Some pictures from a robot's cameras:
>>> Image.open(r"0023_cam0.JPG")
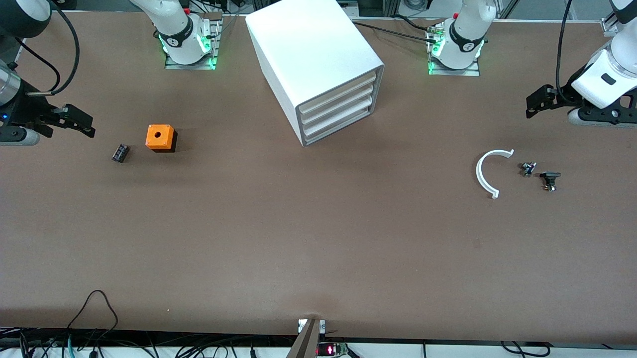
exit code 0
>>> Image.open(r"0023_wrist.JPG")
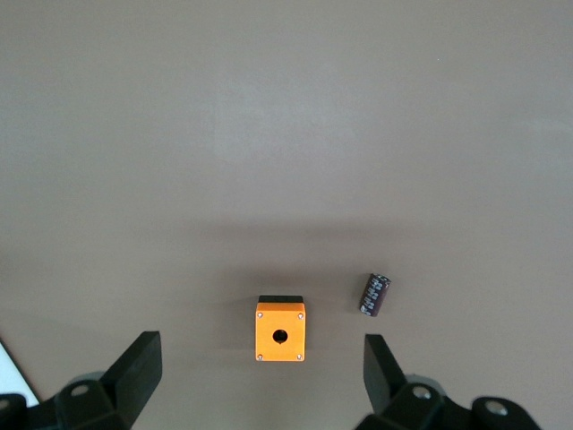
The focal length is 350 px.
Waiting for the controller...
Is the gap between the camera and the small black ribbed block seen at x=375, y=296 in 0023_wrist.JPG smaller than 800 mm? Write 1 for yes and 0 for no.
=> 1
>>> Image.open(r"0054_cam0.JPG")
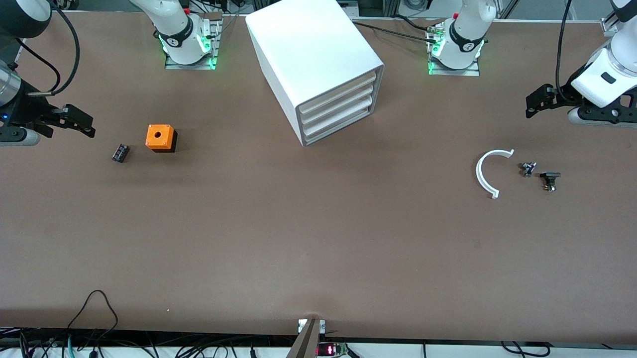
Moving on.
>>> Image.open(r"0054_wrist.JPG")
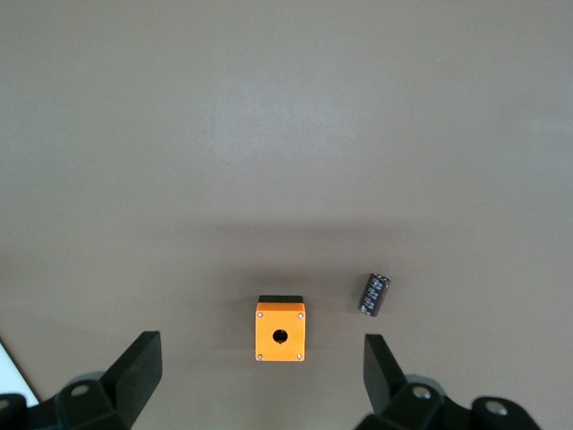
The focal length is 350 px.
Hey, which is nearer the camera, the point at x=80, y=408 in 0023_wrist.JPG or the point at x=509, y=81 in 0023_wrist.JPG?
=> the point at x=80, y=408 in 0023_wrist.JPG
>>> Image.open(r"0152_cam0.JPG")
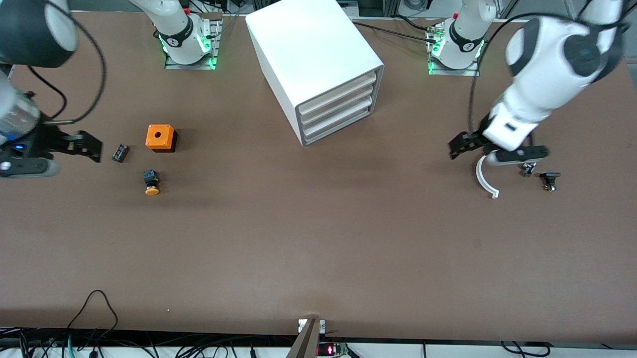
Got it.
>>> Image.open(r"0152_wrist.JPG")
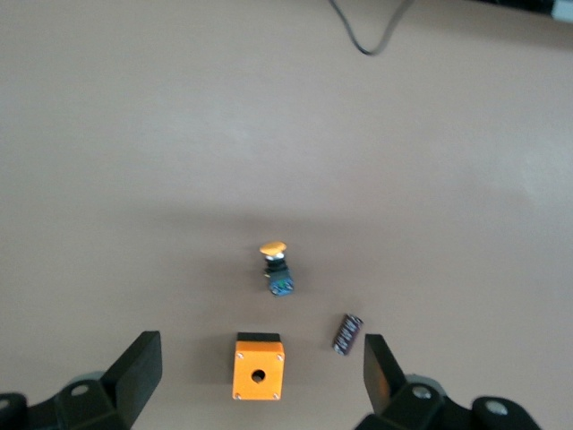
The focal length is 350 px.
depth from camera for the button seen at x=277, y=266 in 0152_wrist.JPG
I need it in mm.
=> 534 mm
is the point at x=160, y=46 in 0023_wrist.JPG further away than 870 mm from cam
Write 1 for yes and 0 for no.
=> 0
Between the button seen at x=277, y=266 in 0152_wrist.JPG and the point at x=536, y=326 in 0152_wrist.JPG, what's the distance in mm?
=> 505 mm
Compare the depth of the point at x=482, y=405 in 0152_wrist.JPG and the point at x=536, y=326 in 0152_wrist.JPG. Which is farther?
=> the point at x=536, y=326 in 0152_wrist.JPG
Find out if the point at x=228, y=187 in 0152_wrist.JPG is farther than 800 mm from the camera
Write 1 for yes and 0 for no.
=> 0
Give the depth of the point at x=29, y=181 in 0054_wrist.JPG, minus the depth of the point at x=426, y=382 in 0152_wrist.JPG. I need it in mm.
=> 416 mm
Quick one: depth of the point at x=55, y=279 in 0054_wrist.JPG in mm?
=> 550 mm
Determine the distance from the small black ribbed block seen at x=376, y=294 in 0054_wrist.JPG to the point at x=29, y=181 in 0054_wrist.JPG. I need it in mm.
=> 560 mm
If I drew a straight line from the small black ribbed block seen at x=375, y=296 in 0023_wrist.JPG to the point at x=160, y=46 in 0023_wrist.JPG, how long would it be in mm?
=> 491 mm
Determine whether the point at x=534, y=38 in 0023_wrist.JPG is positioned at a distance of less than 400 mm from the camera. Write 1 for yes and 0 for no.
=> 0
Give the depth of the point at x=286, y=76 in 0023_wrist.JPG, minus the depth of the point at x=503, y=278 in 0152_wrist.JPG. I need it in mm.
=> -106 mm
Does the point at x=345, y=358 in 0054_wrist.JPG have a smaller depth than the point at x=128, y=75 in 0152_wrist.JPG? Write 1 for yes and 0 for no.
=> 0
